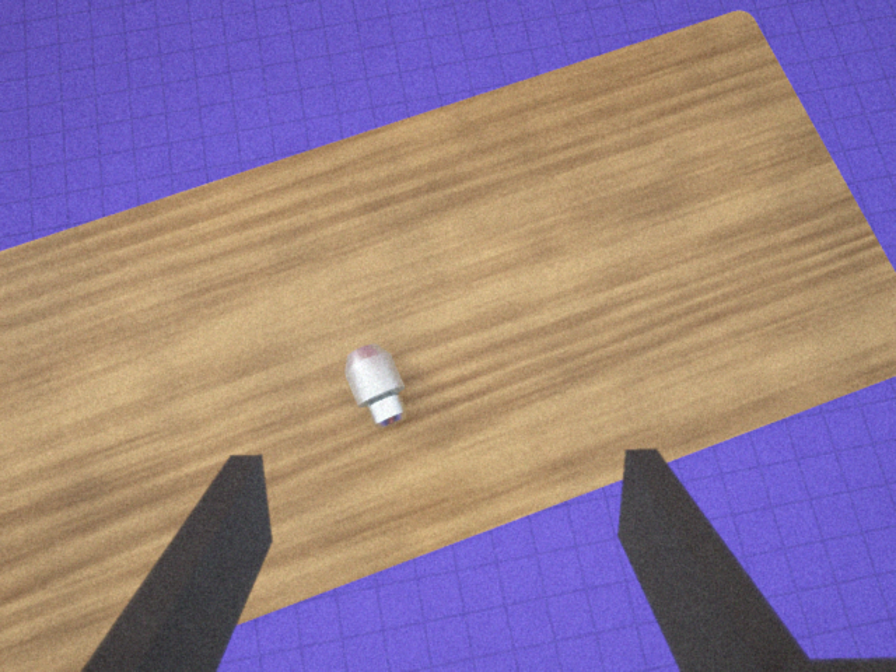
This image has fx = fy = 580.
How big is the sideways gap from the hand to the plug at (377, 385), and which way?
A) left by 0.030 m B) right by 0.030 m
A

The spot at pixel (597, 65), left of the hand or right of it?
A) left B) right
B

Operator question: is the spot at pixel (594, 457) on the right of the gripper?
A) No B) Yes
B

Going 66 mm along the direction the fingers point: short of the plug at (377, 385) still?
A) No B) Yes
B

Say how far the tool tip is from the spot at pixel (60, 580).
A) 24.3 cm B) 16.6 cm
A

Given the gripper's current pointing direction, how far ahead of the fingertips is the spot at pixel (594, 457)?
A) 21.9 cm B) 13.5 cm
B

